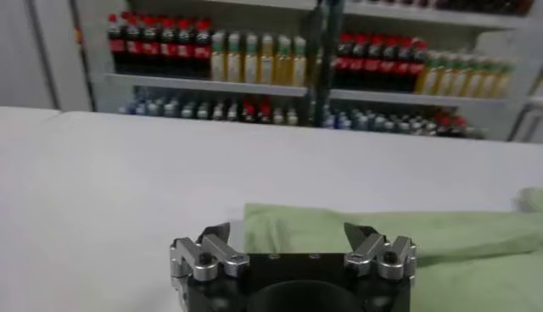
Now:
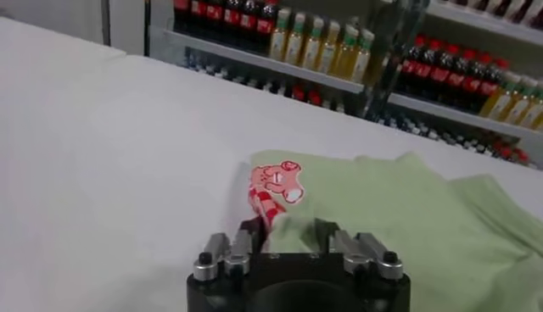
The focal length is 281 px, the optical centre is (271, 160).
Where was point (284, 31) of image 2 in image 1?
[222, 53]
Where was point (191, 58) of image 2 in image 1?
[140, 93]
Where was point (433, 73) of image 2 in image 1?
[366, 64]
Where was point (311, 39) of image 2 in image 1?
[249, 55]
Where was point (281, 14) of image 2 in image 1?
[215, 38]
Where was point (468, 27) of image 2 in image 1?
[388, 17]
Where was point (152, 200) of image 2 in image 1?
[93, 245]
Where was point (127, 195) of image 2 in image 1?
[70, 246]
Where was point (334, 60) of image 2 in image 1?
[274, 70]
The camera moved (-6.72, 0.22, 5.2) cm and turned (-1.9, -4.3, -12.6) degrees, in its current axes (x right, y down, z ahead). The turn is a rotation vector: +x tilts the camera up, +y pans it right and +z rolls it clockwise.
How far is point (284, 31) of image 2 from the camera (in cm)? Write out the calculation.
In image 1: (222, 53)
Lens distortion: small
Corrected for the turn = (222, 53) rotated by (1.9, 4.3, 12.6) degrees = (268, 37)
Parallax in x = 268 - 284 = -16 px
Pixels from centre = 268 - 271 = -3 px
Depth = (focal length × move right - pixels from centre × move ahead) / parallax = (281 × (-6.72) - (-3) × 5.2) / (-16) = (-1888.32 - (-15.6)) / (-16) = -1872.72 / (-16) = 117.0 cm
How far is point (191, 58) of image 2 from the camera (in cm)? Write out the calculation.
In image 1: (140, 93)
Lens distortion: small
Corrected for the turn = (140, 93) rotated by (1.9, 4.3, 12.6) degrees = (182, 61)
Parallax in x = 182 - 191 = -9 px, too small to triangulate
Depth by eye ≈ 144.7 cm
